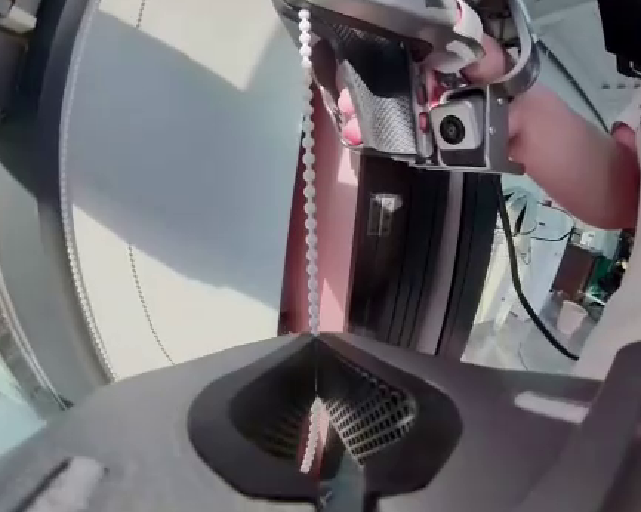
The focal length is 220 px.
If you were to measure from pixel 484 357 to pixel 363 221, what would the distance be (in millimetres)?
1789

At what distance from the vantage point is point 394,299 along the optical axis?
488 mm

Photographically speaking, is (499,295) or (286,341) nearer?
(286,341)

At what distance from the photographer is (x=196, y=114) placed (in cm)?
15.4

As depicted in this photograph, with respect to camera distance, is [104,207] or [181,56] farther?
[104,207]

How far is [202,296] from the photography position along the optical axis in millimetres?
226

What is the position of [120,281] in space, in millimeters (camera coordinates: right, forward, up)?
(-219, 196, -35)

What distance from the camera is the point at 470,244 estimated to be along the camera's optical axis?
48.7cm

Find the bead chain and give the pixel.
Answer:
(310, 147)

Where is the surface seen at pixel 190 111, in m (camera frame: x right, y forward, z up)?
(-0.114, 0.152, 0.124)

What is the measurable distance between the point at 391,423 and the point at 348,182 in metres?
0.25

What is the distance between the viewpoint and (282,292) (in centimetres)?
25.4

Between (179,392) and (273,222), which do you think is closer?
(179,392)

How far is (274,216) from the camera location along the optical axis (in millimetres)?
212

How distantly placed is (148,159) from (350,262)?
264 millimetres

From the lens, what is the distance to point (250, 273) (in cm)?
23.0

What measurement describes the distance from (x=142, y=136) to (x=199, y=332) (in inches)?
8.70

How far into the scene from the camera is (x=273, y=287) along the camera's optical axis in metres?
0.24
